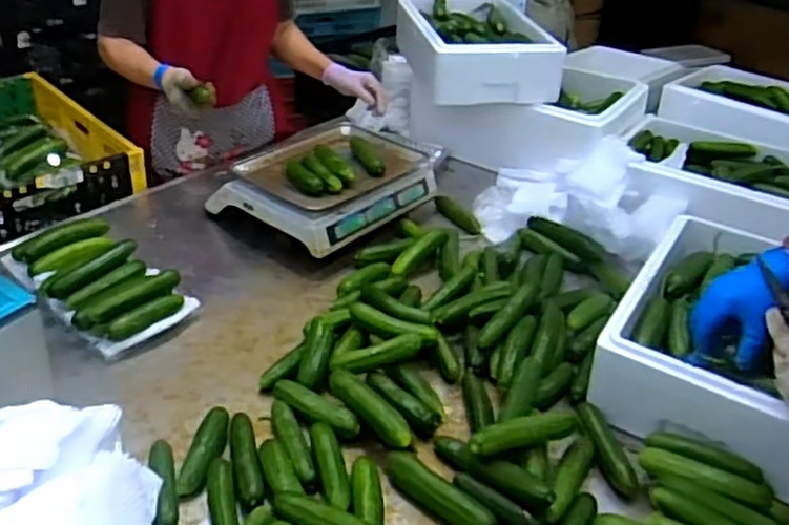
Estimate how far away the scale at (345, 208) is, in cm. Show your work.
Edges: (205, 211), (443, 156)
True size ≈ 47.3 cm
Size in pixels = sqrt((443 - 205)^2 + (211 - 156)^2) = 244 px
Focal length ≈ 730 px
Distance from the camera = focal length * true size / size in pixels = 730 * 47.3 / 244 = 141.5 cm
